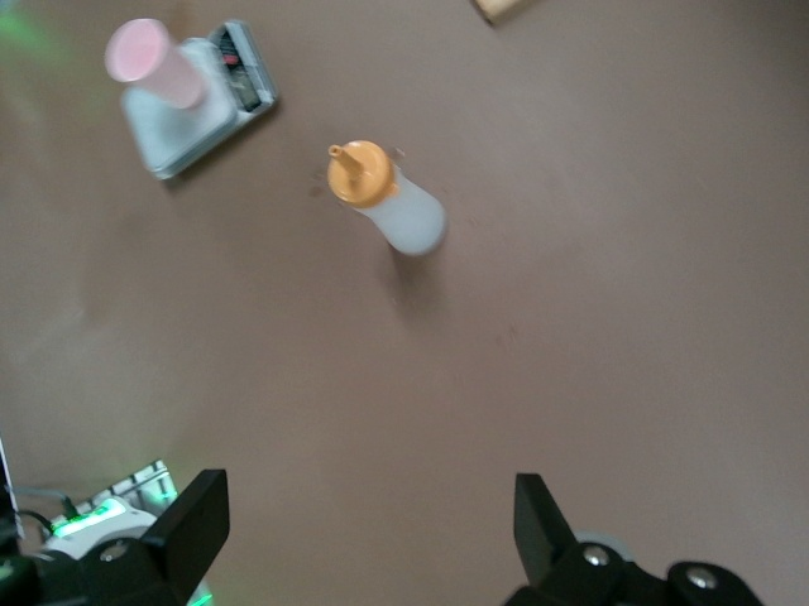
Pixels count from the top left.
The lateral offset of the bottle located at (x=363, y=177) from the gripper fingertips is 22 millimeters to the left.
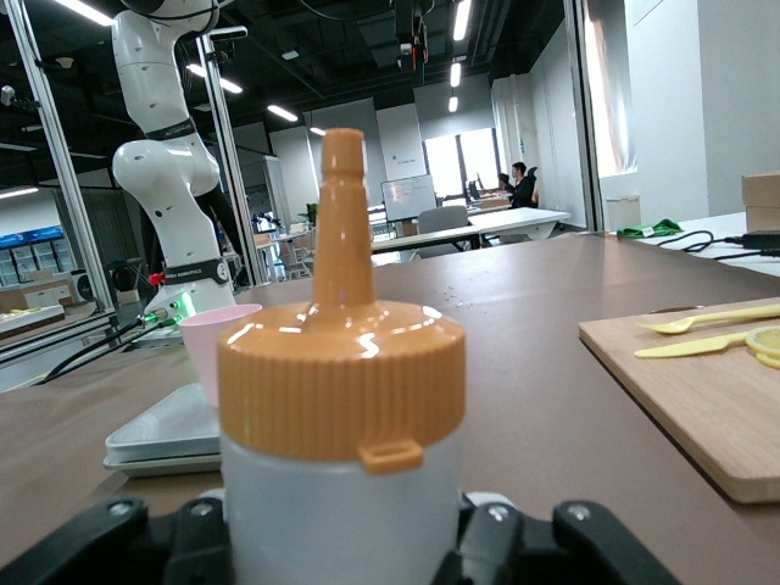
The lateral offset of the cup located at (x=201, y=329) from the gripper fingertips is 149 millimeters to the left.
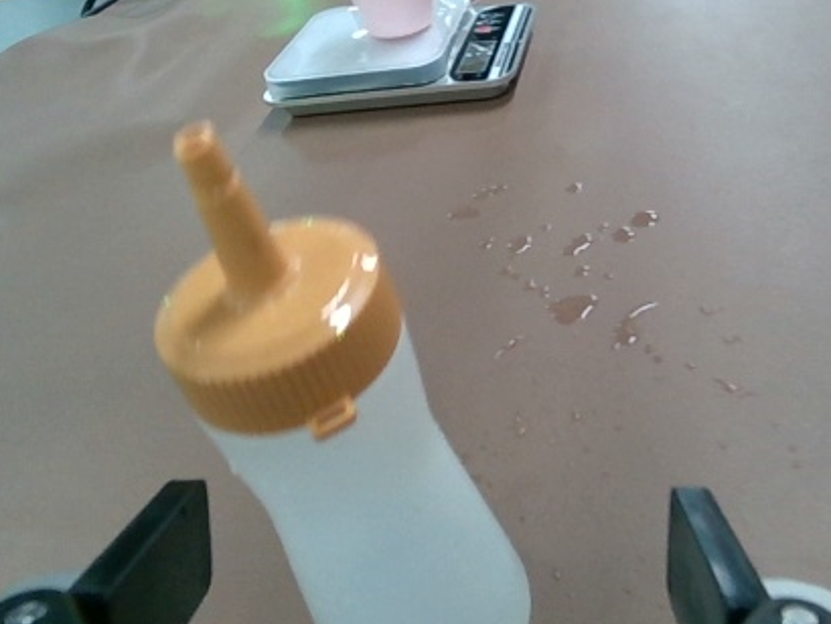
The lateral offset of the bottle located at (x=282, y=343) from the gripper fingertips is 32 millimeters to the left.
